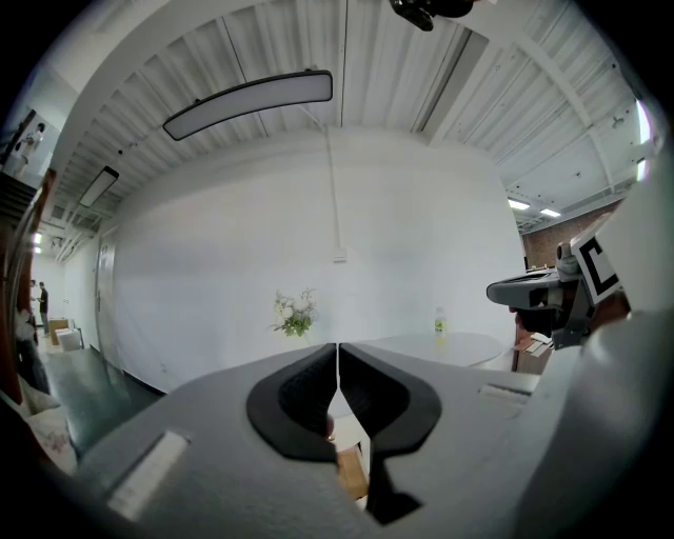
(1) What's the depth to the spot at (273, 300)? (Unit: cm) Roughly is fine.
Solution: 102
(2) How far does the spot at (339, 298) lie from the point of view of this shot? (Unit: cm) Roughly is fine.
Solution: 102
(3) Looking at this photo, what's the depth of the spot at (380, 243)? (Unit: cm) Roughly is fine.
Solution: 107
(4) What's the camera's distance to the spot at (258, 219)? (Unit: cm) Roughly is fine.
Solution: 109
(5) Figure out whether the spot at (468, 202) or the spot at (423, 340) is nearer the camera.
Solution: spot at (423, 340)
